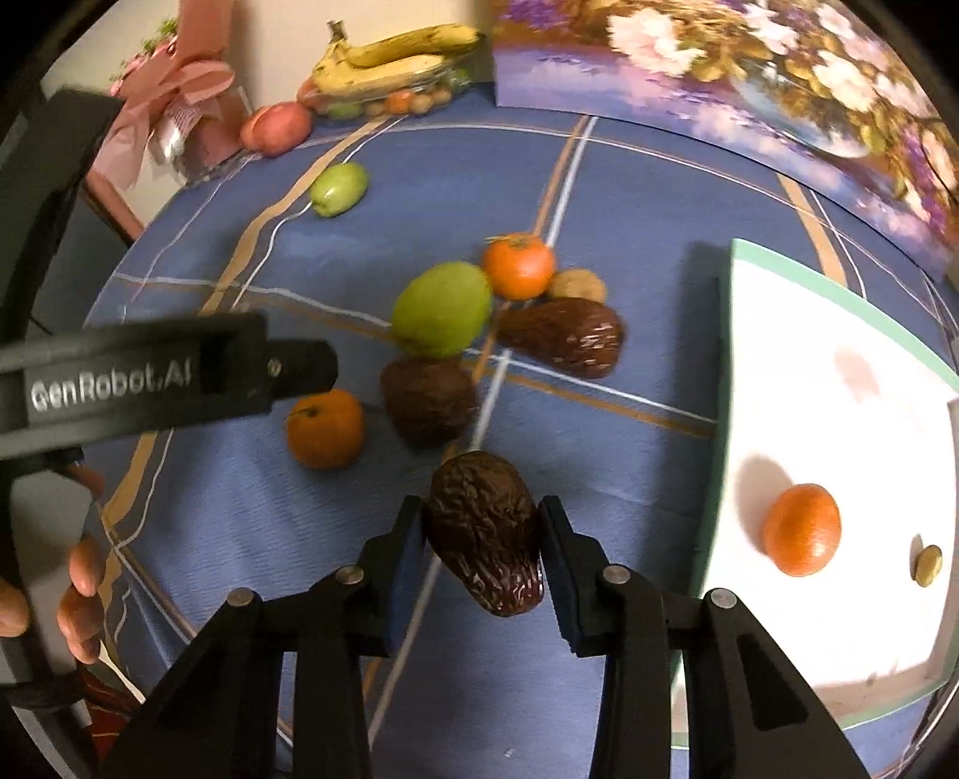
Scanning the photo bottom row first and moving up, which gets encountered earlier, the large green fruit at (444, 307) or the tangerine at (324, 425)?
the tangerine
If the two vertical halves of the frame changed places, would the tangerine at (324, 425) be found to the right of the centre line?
yes
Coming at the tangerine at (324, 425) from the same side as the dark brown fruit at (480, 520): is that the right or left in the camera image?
right
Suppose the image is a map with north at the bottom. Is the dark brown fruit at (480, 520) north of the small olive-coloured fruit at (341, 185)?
yes
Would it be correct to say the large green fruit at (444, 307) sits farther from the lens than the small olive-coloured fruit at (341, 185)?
no
